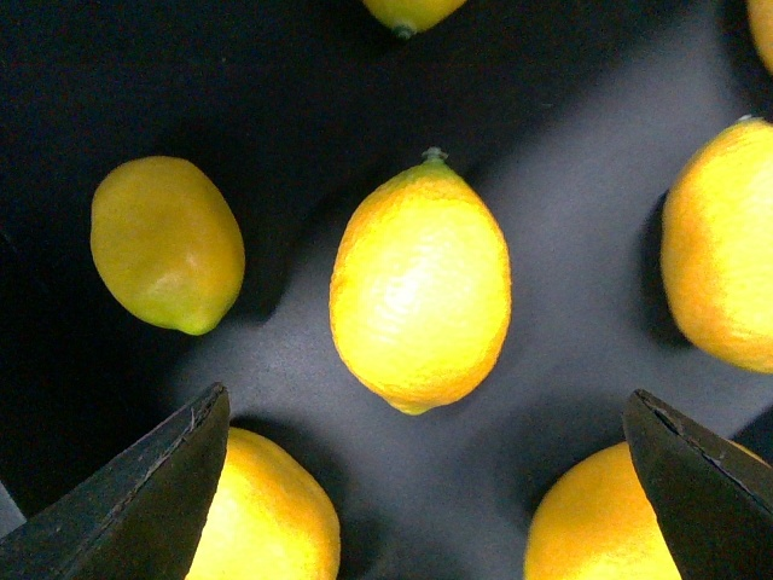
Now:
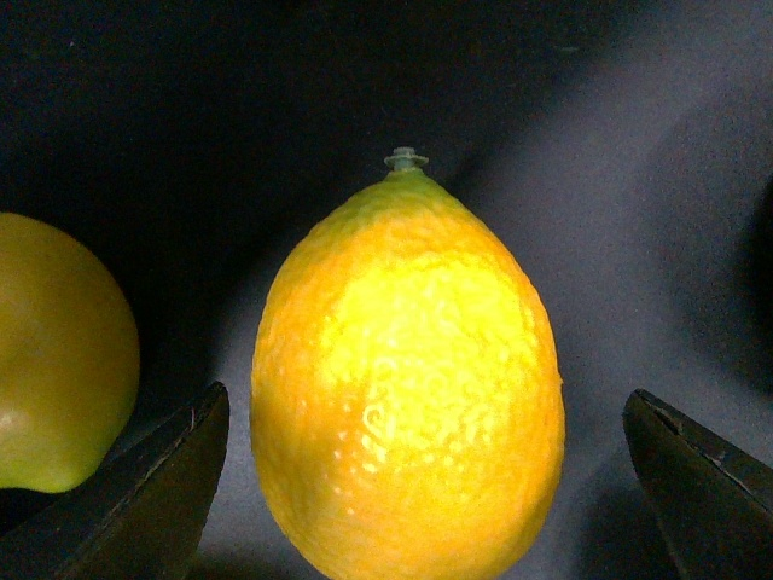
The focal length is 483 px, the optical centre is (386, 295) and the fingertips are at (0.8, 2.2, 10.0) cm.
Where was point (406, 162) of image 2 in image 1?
[435, 156]
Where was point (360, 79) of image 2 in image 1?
[410, 108]
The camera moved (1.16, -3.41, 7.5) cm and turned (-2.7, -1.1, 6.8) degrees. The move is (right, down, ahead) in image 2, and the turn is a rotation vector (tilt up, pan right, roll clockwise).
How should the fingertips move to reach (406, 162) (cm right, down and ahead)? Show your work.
Same point in image 1: (435, 156)
Lens distortion: small, but the shift is too small to rely on once the turn is undone
Depth by eye ~ 9.0 cm
Right of the camera = (x - centre x) * depth / focal length = (406 - 386) * 9.0 / 483 = 0.4 cm
Down from the camera = (y - centre y) * depth / focal length = (162 - 295) * 9.0 / 483 = -2.5 cm
Offset = (right, down, depth) - fingertips = (0.4, -2.5, 9.0) - (0.8, 2.2, 10.0) = (-0.4, -4.7, -1.0) cm
Between the fingers? no
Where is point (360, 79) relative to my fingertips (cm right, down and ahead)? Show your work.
Same point in image 1: (410, 108)
Lens distortion: small
Corrected for the turn = (410, 108) rotated by (2.7, 1.1, -6.8) degrees = (396, 79)
Parallax in x = 396 - 360 = 36 px
Pixels from centre = 396 - 386 = 10 px
Depth = (focal length * move right - pixels from centre * move ahead) / parallax = (483 * 1.16 - 10 * 7.5) / 36 = (560.28 - 75) / 36 = 485.28 / 36 = 13.5 cm
Right of the camera = (x - centre x) * depth / focal length = (360 - 386) * 13.5 / 483 = -0.7 cm
Down from the camera = (y - centre y) * depth / focal length = (79 - 295) * 13.5 / 483 = -6.0 cm
Offset = (right, down, depth) - fingertips = (-0.7, -6.0, 13.5) - (0.8, 2.2, 10.0) = (-1.5, -8.2, 3.5) cm
Between the fingers? no
